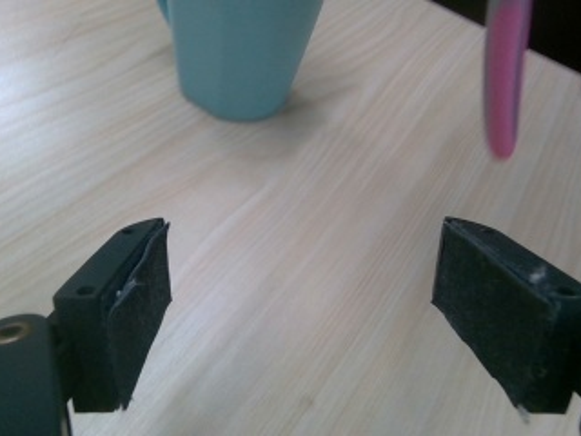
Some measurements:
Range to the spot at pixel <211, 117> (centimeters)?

24.0 centimeters.

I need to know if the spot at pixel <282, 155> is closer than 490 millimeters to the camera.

Yep

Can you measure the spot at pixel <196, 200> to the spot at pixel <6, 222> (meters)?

They're about 0.088 meters apart.

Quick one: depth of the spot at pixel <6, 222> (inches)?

About 6.7 inches.

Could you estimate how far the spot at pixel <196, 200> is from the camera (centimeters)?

Approximately 20.1 centimeters.

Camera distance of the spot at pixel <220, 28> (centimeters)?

Approximately 19.0 centimeters.

